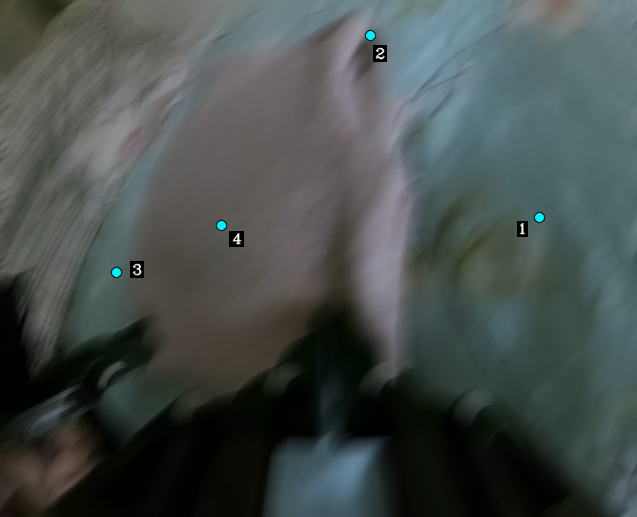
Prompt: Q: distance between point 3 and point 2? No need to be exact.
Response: 0.41 meters

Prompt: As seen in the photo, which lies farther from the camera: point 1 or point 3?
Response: point 3

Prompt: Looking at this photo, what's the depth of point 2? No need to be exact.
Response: 0.16 meters

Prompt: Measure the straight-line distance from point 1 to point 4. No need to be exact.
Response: 0.14 meters

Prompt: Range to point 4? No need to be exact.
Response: 0.14 meters

